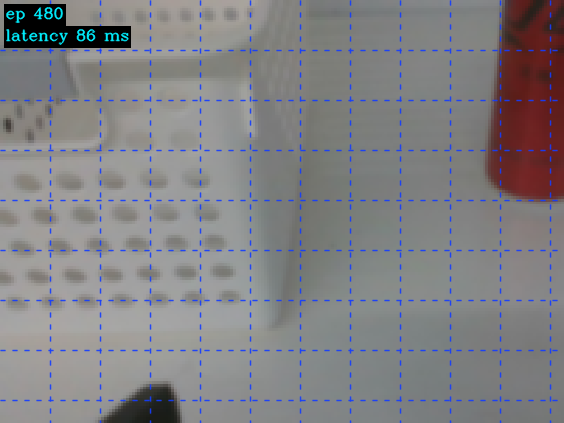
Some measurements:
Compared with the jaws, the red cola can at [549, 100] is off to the right.
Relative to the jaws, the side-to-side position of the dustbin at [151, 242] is 9 centimetres left.
